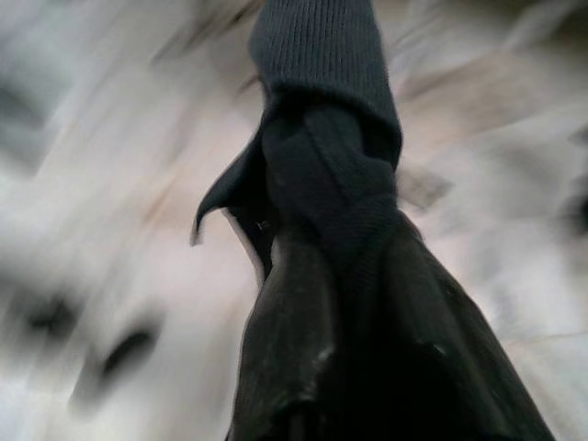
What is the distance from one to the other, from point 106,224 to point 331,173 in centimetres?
96.3

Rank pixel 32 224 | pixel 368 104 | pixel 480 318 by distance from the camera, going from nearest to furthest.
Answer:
1. pixel 480 318
2. pixel 368 104
3. pixel 32 224

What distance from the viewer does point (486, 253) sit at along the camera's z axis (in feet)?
3.021

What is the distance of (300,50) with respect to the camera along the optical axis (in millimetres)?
90

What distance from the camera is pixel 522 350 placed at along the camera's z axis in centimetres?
84.6

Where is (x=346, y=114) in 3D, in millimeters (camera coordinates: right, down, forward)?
(13, -24, 86)

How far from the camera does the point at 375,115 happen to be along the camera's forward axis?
89 mm

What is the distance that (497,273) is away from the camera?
2.957 ft

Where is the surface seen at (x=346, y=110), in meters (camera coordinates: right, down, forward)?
(0.013, -0.025, 0.087)

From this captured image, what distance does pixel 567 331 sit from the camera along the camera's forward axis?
865mm

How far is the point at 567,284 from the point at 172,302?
948 mm

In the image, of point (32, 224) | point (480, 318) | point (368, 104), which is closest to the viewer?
point (480, 318)

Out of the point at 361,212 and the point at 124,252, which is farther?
the point at 124,252

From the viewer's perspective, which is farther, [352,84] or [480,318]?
[352,84]

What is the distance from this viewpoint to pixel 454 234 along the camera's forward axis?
3.078ft

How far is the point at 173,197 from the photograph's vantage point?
0.963m

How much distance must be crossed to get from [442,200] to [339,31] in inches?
38.21

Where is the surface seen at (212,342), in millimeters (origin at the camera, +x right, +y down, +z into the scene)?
(-174, 276, 809)

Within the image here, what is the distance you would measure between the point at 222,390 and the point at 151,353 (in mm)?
172

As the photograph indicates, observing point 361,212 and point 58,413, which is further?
point 58,413

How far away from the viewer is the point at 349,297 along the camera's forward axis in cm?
6.3

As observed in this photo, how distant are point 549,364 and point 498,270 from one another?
23.0 centimetres

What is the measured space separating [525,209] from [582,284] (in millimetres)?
222
